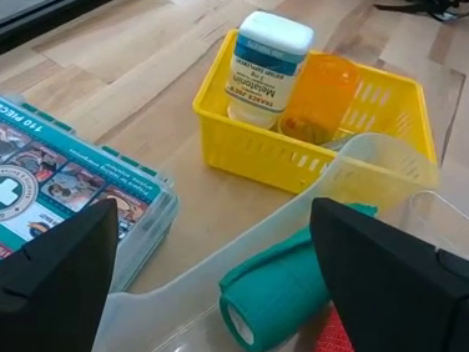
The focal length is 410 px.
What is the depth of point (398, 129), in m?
0.296
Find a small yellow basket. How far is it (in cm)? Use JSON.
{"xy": [245, 150], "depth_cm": 26.2}
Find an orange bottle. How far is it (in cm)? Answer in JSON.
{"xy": [324, 89], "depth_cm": 29.6}
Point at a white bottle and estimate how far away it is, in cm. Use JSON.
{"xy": [275, 39], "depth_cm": 26.3}
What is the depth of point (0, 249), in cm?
17.6
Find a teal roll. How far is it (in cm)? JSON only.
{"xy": [275, 295], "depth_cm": 19.8}
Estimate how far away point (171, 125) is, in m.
0.315
